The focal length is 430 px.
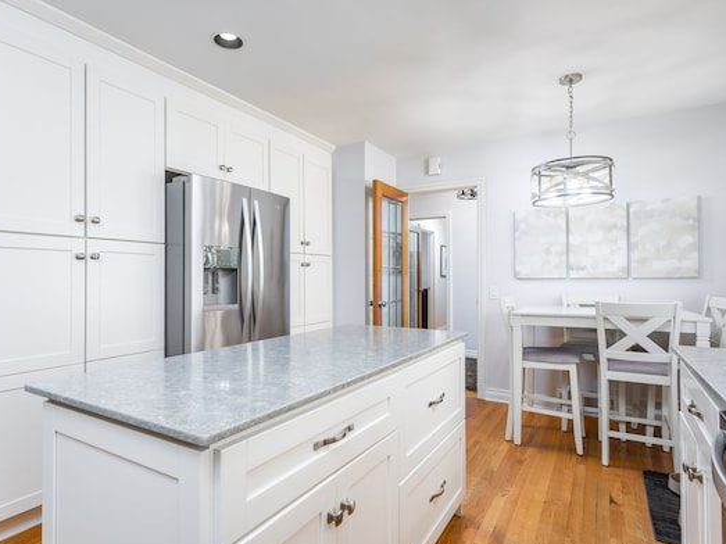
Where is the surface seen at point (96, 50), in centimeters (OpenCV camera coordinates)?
(-137, -113, 215)

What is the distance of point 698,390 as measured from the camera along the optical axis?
4.33 feet

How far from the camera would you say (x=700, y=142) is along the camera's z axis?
335 centimetres

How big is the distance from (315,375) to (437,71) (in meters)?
2.19

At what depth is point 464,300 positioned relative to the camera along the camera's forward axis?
20.8 ft

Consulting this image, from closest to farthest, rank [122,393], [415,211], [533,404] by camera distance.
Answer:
[122,393]
[533,404]
[415,211]

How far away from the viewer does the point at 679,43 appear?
2433 mm

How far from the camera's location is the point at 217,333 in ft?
8.33

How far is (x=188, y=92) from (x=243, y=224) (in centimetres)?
89

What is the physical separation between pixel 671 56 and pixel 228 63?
2.55 metres

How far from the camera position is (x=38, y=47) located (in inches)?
74.8

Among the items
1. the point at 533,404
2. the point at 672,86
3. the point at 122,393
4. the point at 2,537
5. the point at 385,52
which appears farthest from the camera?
the point at 533,404

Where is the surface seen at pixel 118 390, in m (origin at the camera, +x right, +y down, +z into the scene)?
(-0.60, 0.29, 1.03)

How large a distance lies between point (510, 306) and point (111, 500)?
3011 millimetres

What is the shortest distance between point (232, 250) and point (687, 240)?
3290 millimetres

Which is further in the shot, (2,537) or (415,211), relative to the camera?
(415,211)

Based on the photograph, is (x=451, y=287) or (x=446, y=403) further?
(x=451, y=287)

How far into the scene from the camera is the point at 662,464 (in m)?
2.76

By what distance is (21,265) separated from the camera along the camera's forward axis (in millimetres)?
1831

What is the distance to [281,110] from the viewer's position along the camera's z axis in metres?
3.24

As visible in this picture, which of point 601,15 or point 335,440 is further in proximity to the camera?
point 601,15

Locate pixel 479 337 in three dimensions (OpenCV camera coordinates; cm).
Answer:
(108, 62, 411)

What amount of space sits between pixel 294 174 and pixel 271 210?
713 millimetres
